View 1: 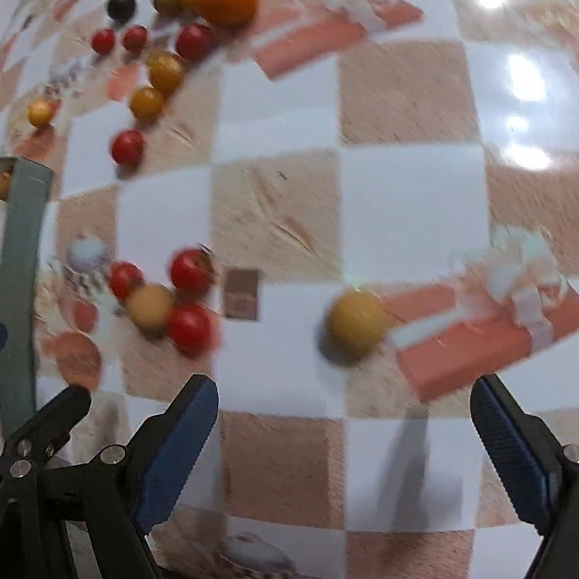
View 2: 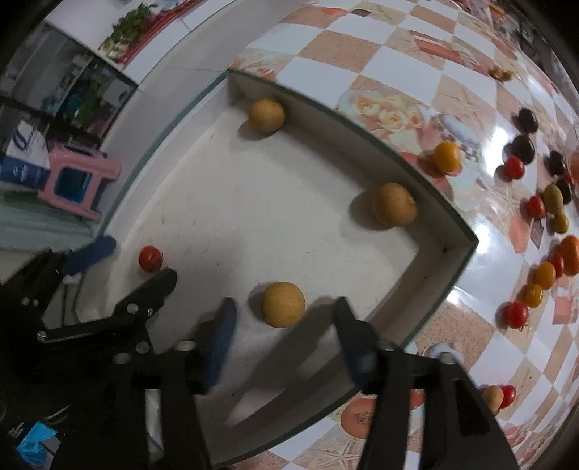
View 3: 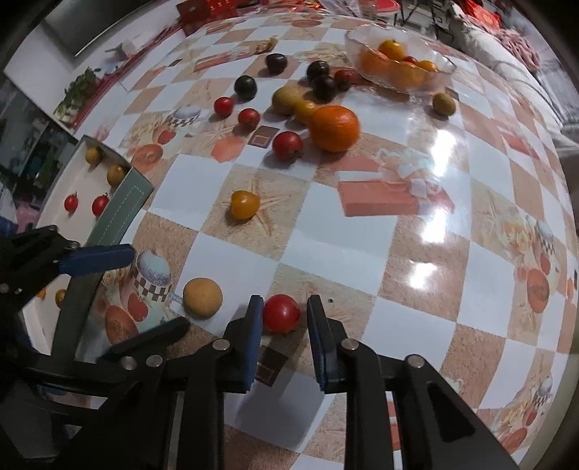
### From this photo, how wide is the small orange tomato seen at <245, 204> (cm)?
1.9cm

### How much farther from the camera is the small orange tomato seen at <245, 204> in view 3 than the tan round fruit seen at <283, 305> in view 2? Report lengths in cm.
3.2cm

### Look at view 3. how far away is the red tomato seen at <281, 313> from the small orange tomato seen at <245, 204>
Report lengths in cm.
7.4cm

